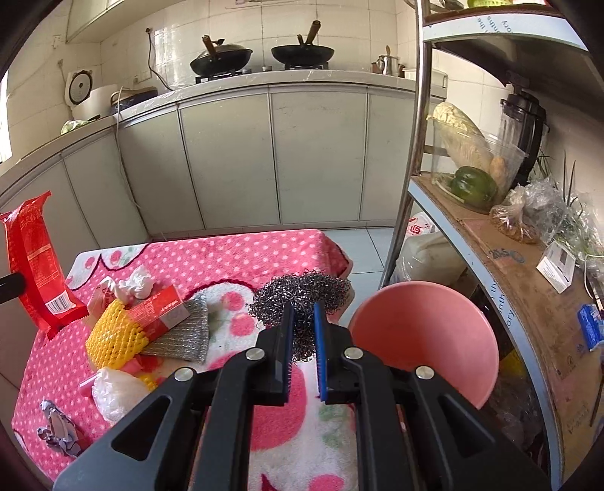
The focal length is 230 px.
1. is the spot at pixel x=283, y=264 more distant from the lens than the spot at pixel x=320, y=275
True or false?
True.
2. The spot at pixel x=485, y=135 is how far from the camera?
Somewhere near 13.6 inches.
3. Say the depth of the spot at pixel x=481, y=163.
Close to 14.2 inches.
4. The spot at pixel x=444, y=329 — depth?
The camera is 12.8 inches from the spot at pixel x=444, y=329.
5. depth of the spot at pixel x=148, y=197 relative to the spot at pixel x=285, y=432, how much more
Approximately 32.8 inches.
